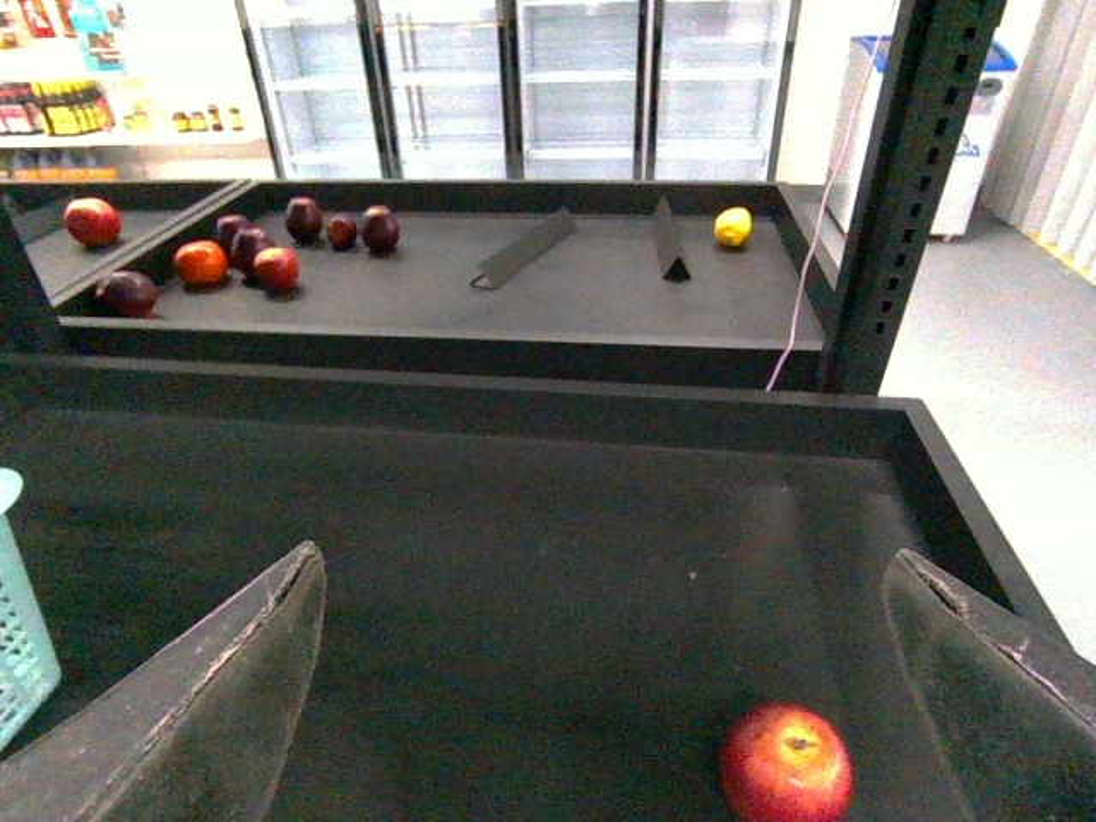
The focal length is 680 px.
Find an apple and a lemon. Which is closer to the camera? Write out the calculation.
Apple: at (786, 764), depth ≈ 41.7 cm
Lemon: at (735, 225), depth ≈ 130.6 cm
Comparison: 41.7 < 130.6
Answer: apple
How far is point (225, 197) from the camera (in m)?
1.47
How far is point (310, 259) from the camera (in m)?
1.34
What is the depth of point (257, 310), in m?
1.14
